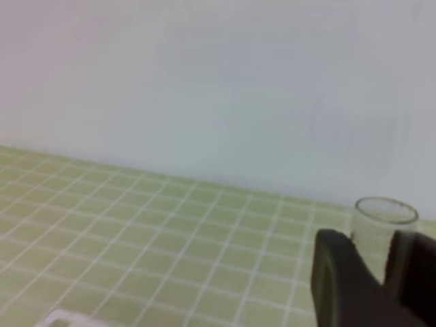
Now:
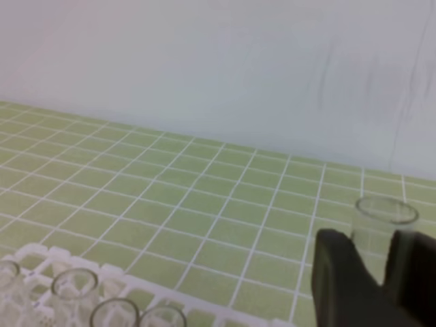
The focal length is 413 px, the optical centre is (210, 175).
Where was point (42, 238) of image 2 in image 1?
[62, 294]
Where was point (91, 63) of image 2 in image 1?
[102, 118]
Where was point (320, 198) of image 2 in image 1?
[310, 241]
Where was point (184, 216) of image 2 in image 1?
[187, 264]
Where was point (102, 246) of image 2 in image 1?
[114, 299]
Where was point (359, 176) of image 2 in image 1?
[347, 216]
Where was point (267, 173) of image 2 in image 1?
[263, 216]
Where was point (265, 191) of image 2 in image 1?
[260, 235]
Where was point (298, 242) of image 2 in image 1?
[288, 288]
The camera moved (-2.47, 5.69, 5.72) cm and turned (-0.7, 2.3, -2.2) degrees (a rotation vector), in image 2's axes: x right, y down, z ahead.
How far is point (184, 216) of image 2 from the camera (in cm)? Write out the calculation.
Match in image 1: (187, 264)
Lens distortion: small
Without the rotation = (187, 264) rotated by (0.7, -2.3, 2.2) degrees = (167, 258)
Disparity in y = 258 - 216 = 42 px
Pixels from centre = 258 - 175 = 83 px
Depth = (focal length · move down - pixels from centre · move ahead) / disparity = (413 · 5.69 - 83 · 5.72) / 42 = (2349.97 - 474.76) / 42 = 1875.21 / 42 = 44.6 cm
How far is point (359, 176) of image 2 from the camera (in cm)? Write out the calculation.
Match in image 1: (347, 216)
Lens distortion: small
Without the rotation = (347, 216) rotated by (0.7, -2.3, 2.2) degrees = (327, 215)
Disparity in y = 215 - 176 = 39 px
Pixels from centre = 215 - 175 = 40 px
Depth = (focal length · move down - pixels from centre · move ahead) / disparity = (413 · 5.69 - 40 · 5.72) / 39 = (2349.97 - 228.8) / 39 = 2121.17 / 39 = 54.4 cm
